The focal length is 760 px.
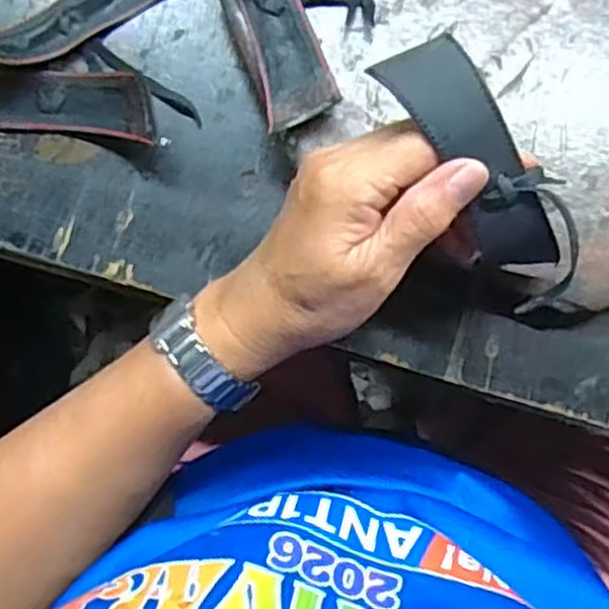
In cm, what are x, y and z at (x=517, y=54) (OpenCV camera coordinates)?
(10.6, -12.6, 37.0)

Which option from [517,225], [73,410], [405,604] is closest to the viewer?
[405,604]

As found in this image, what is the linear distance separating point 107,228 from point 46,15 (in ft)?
0.38

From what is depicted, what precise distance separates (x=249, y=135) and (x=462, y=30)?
0.392ft

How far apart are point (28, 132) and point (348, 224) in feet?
0.61

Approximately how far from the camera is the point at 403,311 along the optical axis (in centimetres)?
37.9

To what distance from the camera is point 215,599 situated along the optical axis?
10.17 inches

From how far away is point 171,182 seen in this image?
1.244 ft

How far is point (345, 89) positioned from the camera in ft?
1.19

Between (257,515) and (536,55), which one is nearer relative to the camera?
(257,515)

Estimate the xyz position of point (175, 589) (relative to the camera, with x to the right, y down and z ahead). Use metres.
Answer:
(-0.043, 0.093, 0.264)

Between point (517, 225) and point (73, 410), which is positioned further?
point (73, 410)

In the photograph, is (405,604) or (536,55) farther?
(536,55)

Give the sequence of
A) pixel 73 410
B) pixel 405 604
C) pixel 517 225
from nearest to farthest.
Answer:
1. pixel 405 604
2. pixel 517 225
3. pixel 73 410

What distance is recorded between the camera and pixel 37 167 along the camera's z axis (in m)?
0.38

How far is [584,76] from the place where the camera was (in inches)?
14.55

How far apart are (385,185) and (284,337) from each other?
3.10 inches

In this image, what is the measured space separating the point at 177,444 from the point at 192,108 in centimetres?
16.6

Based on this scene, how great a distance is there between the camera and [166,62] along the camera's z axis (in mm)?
382

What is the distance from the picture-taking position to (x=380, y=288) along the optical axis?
0.31 m

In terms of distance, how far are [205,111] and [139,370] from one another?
0.449 feet

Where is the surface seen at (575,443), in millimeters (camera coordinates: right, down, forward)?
(190, 95, 555)

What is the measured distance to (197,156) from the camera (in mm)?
382
